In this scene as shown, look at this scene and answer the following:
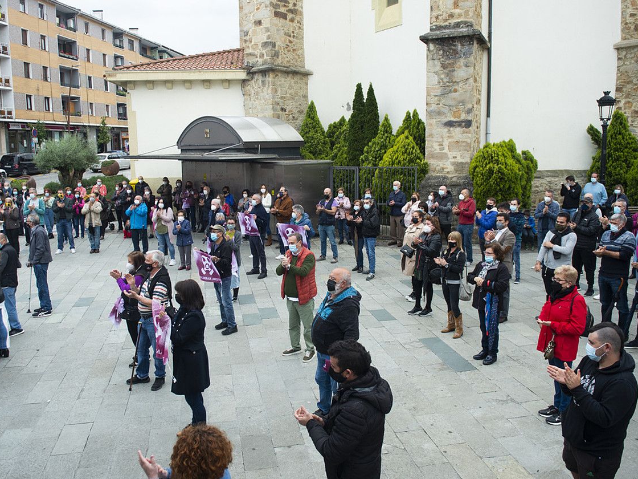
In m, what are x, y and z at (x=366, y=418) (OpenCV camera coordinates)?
(0.29, 1.11, 3.49)

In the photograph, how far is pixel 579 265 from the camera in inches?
399

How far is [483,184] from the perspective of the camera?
14811mm

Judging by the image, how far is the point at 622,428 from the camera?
3.91 m

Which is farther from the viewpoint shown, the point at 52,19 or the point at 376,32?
the point at 52,19

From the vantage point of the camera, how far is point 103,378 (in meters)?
7.23

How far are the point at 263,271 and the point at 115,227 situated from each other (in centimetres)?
990

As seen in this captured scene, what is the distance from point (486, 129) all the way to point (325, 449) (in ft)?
48.9

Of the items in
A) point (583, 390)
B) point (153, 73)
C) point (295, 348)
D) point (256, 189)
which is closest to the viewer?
point (583, 390)

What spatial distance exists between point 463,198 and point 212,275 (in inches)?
261

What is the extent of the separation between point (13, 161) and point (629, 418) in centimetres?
4117

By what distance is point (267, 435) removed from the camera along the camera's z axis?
18.8 feet

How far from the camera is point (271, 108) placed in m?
20.4

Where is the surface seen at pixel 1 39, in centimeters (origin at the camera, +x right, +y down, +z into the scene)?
(-2684, -1689, 4619)

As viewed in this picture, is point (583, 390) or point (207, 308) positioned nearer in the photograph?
point (583, 390)

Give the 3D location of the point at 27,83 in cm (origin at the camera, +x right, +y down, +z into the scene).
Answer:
(-2586, -1381, 4852)

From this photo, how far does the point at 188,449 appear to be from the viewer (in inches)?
113

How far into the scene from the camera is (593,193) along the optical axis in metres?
13.7

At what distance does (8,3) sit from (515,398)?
53.5 metres

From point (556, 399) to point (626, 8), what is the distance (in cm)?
1327

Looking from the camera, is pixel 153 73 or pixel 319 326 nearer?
pixel 319 326

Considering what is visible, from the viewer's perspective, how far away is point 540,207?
12.1 meters

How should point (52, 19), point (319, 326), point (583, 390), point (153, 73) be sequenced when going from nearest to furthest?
point (583, 390) → point (319, 326) → point (153, 73) → point (52, 19)
